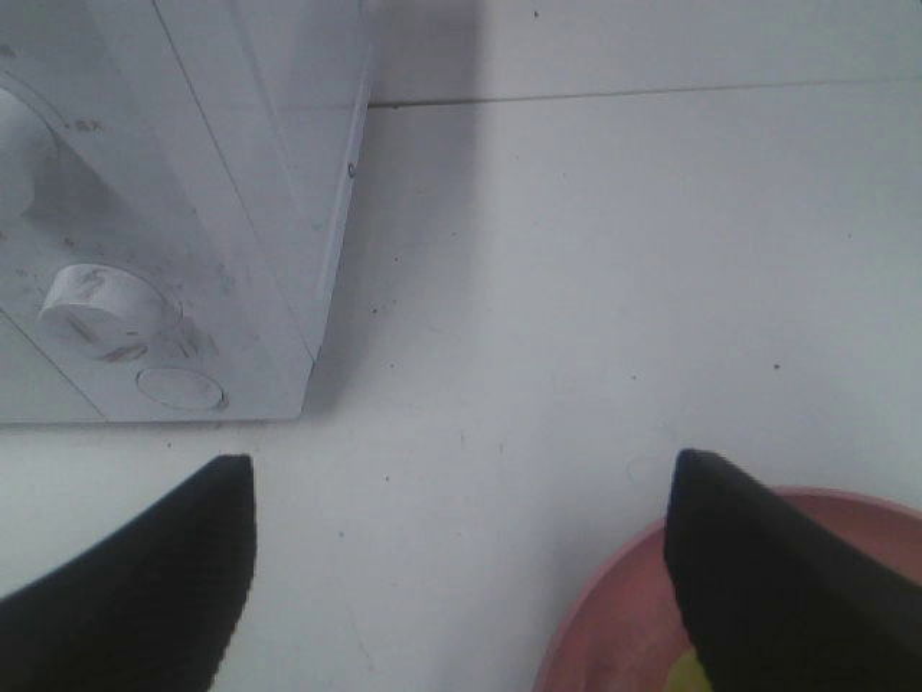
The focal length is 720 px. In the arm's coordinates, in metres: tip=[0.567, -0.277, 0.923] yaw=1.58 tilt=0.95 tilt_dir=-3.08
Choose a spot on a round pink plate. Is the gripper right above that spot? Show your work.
Round pink plate: at (620, 642)
Going straight down, the gripper lands at: (486, 668)
Offset right in the image ≈ 0.050 m
Offset up in the image ≈ 0.007 m
Image right, in the arm's axes = (cos(yaw), sin(yaw)) = (cos(1.58), sin(1.58)) = (-0.009, 1.000)
Image up, in the arm's axes = (-sin(yaw), cos(yaw)) = (-1.000, -0.009)
Move = offset right × image right + offset up × image up = 0.050 × (-0.009, 1.000) + 0.007 × (-1.000, -0.009) = (-0.007, 0.050) m
Goal = tip + move = (0.567, -0.277) + (-0.007, 0.050) = (0.560, -0.227) m
Distance to move = √((-0.007)² + 0.050²) = 0.050 m
Lined up (within 0.02 m)? 0.050 ≥ 0.02, so no
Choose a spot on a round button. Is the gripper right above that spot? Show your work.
Round button: at (177, 388)
Going straight down, the gripper lands at: (486, 668)
Offset right in the image ≈ -0.128 m
Offset up in the image ≈ 0.105 m
Image right, in the arm's axes = (cos(yaw), sin(yaw)) = (cos(1.58), sin(1.58)) = (-0.009, 1.000)
Image up, in the arm's axes = (-sin(yaw), cos(yaw)) = (-1.000, -0.009)
Move = offset right × image right + offset up × image up = -0.128 × (-0.009, 1.000) + 0.105 × (-1.000, -0.009) = (-0.104, -0.129) m
Goal = tip + move = (0.567, -0.277) + (-0.104, -0.129) = (0.463, -0.406) m
Distance to move = √((-0.104)² + (-0.129)²) = 0.166 m
Lined up (within 0.02 m)? 0.166 ≥ 0.02, so no
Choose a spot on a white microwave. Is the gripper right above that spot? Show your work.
White microwave: at (180, 136)
Going straight down, the gripper lands at: (486, 668)
Offset right in the image ≈ -0.084 m
Offset up in the image ≈ 0.125 m
Image right, in the arm's axes = (cos(yaw), sin(yaw)) = (cos(1.58), sin(1.58)) = (-0.009, 1.000)
Image up, in the arm's axes = (-sin(yaw), cos(yaw)) = (-1.000, -0.009)
Move = offset right × image right + offset up × image up = -0.084 × (-0.009, 1.000) + 0.125 × (-1.000, -0.009) = (-0.124, -0.085) m
Goal = tip + move = (0.567, -0.277) + (-0.124, -0.085) = (0.443, -0.362) m
Distance to move = √((-0.124)² + (-0.085)²) = 0.150 m
Lined up (within 0.02 m)? 0.150 ≥ 0.02, so no
